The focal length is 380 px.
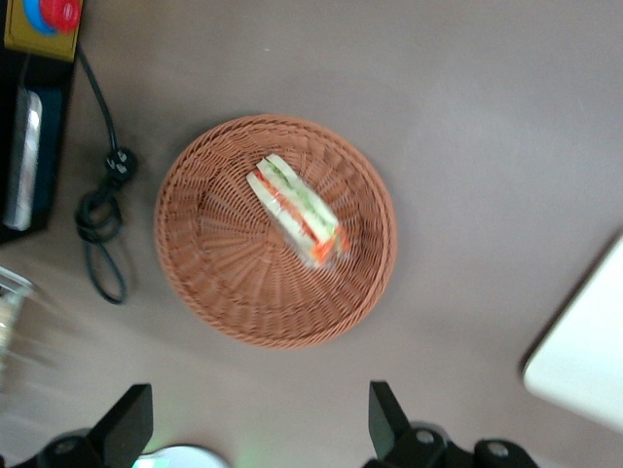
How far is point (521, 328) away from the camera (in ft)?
1.720

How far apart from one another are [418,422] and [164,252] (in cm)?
45.5

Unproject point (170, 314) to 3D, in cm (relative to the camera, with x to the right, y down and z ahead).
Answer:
(-21.2, 11.2, 55.7)

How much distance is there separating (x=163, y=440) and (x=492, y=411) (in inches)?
20.98

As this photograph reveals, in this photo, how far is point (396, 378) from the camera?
0.563 metres

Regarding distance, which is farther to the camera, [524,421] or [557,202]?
[524,421]

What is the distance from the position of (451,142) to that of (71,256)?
541 mm

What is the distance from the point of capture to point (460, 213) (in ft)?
1.584

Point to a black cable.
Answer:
(102, 219)

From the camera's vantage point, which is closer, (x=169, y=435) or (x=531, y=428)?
(x=531, y=428)

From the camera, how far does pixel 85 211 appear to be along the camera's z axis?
0.491 meters

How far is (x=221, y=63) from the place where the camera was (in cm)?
44.9

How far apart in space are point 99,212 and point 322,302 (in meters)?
0.327

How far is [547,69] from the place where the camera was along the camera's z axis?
16.81 inches

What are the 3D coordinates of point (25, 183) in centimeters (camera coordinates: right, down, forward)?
(-31.3, -6.0, 40.7)

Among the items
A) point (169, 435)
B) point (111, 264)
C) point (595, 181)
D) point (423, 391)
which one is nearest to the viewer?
point (595, 181)

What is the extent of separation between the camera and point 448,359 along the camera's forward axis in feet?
1.796

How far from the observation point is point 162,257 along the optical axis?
47.0 centimetres
